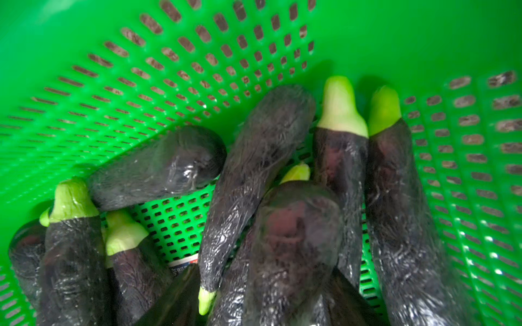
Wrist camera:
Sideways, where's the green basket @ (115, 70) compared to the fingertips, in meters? Left by 0.056 m
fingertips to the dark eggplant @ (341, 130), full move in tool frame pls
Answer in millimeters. Right by 41 mm; up by 63 mm; forward by 27 mm
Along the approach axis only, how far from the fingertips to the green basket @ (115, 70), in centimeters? 1.6 cm
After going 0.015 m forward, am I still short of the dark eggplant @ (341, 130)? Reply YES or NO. YES
